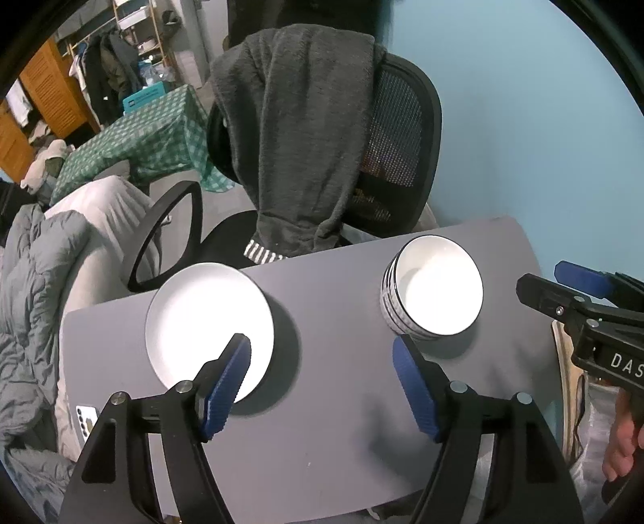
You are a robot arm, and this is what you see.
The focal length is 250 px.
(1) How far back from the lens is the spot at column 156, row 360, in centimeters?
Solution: It's 23.8 centimeters away.
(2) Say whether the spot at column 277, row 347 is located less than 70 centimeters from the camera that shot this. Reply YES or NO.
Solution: YES
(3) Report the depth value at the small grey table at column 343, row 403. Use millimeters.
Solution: Somewhere near 273 millimeters.
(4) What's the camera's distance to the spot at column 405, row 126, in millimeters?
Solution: Depth: 303 millimeters.
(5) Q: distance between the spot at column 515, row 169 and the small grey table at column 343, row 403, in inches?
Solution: Best guess: 20.2 inches.
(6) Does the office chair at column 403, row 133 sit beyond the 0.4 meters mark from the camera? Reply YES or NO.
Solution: NO
